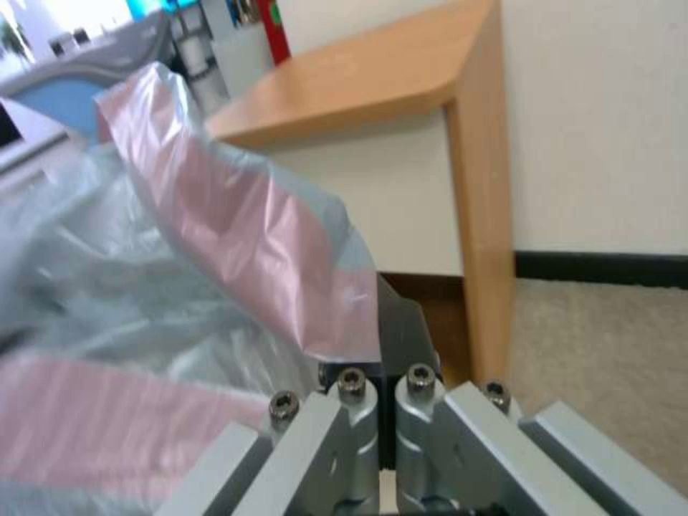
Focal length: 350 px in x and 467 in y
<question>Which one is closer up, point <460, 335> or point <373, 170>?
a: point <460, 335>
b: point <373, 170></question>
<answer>b: point <373, 170></answer>
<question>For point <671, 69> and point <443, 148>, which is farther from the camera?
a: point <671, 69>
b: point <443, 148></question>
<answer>a: point <671, 69></answer>
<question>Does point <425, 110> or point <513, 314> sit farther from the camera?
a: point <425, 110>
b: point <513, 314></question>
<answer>b: point <513, 314></answer>
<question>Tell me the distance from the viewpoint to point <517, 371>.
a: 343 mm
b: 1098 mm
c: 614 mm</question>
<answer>c: 614 mm</answer>
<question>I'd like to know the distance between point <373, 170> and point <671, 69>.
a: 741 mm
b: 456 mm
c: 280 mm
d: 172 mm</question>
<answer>b: 456 mm</answer>
